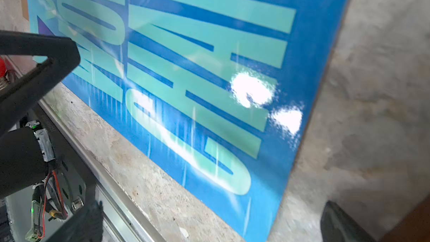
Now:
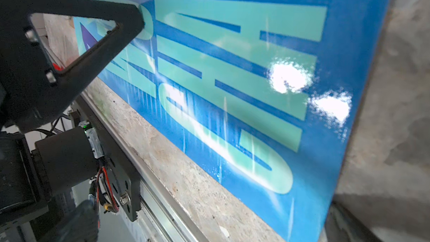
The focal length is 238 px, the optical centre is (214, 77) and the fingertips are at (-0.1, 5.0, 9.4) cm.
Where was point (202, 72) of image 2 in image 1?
[173, 82]
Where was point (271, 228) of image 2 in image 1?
[229, 226]
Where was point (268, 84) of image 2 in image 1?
[234, 99]
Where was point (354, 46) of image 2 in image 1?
[306, 75]
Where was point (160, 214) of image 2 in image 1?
[115, 218]
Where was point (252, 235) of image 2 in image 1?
[211, 234]
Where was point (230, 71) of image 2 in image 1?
[201, 84]
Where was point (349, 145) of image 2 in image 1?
[298, 153]
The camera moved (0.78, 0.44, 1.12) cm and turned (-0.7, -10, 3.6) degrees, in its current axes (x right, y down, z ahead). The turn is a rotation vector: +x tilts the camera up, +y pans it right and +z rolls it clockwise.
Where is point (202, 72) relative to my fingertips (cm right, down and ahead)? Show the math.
Same point in image 1: (173, 82)
Lens distortion: small
Corrected for the turn = (173, 82) rotated by (0.7, 10, -3.6) degrees = (215, 80)
Disparity in x = 215 − 202 = 13 px
Pixels from centre = 215 − 214 = 1 px
Depth = (focal length × move right − pixels from centre × move ahead) / disparity = (238 × 0.78 − 1 × 1.12) / 13 = (185.64 − 1.12) / 13 = 184.52 / 13 = 14.2 cm
Right of the camera = (x − centre x) × depth / focal length = (202 − 214) × 14.2 / 238 = -0.7 cm
Down from the camera = (y − centre y) × depth / focal length = (72 − 77) × 14.2 / 238 = -0.3 cm
From the fingertips = (right, down, depth) − fingertips = (-0.7, -0.3, 14.2) − (-0.1, 5.0, 9.4) = (-0.6, -5.3, 4.8) cm
Would the fingertips close on that exact spot? no
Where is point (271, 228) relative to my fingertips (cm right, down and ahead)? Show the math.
Same point in image 1: (229, 226)
Lens distortion: small, but non-square pixels can throw off triangulation
Depth by eye ≈ 12.3 cm
Right of the camera ≈ 3.0 cm
Down from the camera ≈ 7.2 cm
From the fingertips = (right, down, depth) − fingertips = (3.0, 7.2, 12.3) − (-0.1, 5.0, 9.4) = (3.1, 2.2, 2.9) cm
Would the fingertips close on that exact spot? no
